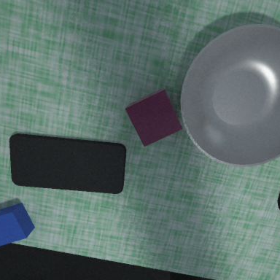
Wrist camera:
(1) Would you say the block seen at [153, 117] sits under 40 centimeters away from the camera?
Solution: yes
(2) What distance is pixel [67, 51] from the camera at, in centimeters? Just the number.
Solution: 30.0
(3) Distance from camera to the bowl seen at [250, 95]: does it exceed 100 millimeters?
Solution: yes
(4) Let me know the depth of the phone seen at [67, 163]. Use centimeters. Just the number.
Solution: 33.1
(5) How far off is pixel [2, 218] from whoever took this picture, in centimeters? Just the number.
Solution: 33.9
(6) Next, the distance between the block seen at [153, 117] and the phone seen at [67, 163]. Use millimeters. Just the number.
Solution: 147
